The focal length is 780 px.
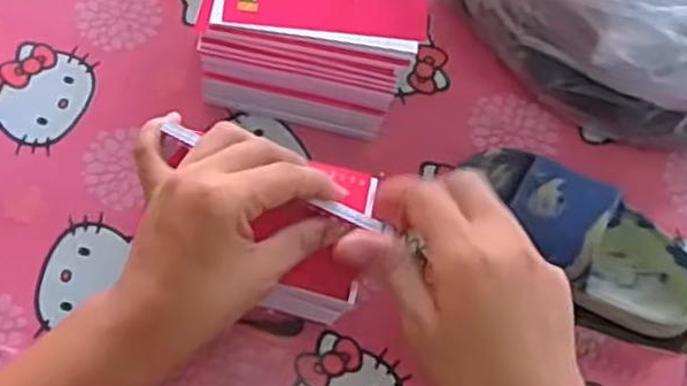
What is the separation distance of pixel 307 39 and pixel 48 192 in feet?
0.705

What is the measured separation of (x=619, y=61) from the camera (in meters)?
0.532

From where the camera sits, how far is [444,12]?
633 millimetres

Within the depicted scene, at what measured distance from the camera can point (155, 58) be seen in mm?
581

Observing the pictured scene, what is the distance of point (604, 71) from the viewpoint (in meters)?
0.545

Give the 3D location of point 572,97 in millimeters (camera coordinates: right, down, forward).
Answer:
(163, -72, 588)

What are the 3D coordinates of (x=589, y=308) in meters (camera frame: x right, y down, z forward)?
(0.158, 0.073, 0.548)

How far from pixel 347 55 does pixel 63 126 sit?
0.220 m

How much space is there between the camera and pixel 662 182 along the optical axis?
622 millimetres

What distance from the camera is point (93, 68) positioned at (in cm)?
57.1

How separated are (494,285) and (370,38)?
0.205 meters

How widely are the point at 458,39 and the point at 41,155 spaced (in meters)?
0.335

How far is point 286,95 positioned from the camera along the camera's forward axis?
21.58 inches

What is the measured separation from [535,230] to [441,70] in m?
0.151

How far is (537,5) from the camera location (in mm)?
533

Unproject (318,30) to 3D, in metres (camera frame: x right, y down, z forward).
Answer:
(-0.017, -0.103, 0.484)

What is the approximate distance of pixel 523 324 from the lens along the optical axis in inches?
13.39
